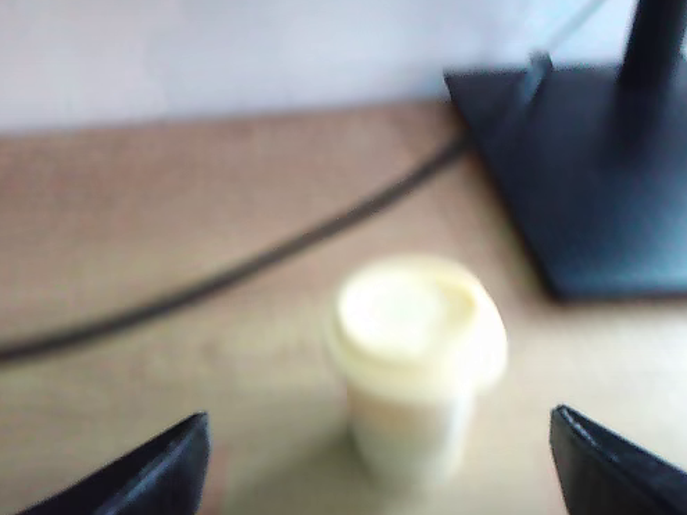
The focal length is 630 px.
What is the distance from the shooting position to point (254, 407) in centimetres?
16.1

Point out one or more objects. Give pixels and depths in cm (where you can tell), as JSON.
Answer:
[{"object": "cream-white coffee capsule", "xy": [412, 356], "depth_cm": 11.6}, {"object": "black cable", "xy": [185, 297]}, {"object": "wooden table", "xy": [68, 231], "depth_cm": 23.1}]

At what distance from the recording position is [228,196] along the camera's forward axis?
24.9 centimetres

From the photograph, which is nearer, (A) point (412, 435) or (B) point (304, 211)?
(A) point (412, 435)

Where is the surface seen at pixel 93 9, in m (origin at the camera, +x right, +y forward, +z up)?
(-0.106, 0.275, 0.106)

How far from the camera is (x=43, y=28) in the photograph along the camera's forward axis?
27.7cm

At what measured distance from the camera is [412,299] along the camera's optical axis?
0.423 feet

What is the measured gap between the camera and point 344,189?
0.251 m

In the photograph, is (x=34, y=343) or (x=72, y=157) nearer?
(x=34, y=343)

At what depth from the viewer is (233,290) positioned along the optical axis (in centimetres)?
20.1

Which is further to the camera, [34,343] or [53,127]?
[53,127]

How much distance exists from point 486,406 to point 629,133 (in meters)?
0.159

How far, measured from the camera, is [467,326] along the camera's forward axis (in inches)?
4.77

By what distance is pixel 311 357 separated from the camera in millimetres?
175

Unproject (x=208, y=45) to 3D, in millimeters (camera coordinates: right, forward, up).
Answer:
(-61, 293, 97)

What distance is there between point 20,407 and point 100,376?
2.1 centimetres

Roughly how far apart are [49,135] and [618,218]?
24.9 centimetres

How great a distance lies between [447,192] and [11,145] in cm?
19.8
